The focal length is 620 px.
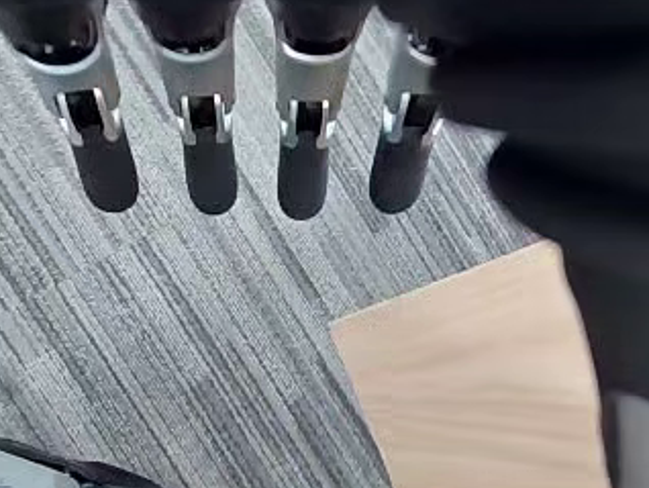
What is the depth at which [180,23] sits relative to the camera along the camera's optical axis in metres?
0.114

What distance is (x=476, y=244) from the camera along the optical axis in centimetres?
80.6

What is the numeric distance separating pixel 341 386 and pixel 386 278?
144mm

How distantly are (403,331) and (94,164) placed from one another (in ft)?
1.280

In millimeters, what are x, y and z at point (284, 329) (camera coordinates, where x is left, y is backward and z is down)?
(42, -658, 93)

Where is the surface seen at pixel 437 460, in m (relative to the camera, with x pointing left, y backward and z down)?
(-0.096, -0.515, 0.184)

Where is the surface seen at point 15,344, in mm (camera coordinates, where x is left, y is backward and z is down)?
(282, -540, 91)

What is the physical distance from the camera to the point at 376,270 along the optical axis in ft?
2.399

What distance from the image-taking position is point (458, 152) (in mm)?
836

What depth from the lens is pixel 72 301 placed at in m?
0.572

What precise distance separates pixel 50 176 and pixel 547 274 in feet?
1.531

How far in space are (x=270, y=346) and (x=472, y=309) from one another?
0.278m

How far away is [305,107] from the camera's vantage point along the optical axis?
0.153m

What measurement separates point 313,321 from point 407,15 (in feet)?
2.064

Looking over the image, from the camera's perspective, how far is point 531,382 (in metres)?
0.396

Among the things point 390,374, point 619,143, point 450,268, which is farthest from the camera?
point 450,268

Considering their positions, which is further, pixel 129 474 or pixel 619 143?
pixel 129 474

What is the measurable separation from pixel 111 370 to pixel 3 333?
101 mm

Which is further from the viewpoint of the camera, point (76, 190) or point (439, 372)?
point (76, 190)

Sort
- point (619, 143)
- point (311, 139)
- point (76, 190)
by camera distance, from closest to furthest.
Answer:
point (619, 143)
point (311, 139)
point (76, 190)

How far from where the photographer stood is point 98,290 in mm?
586

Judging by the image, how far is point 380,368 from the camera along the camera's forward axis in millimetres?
549

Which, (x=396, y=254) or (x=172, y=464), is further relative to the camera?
(x=396, y=254)
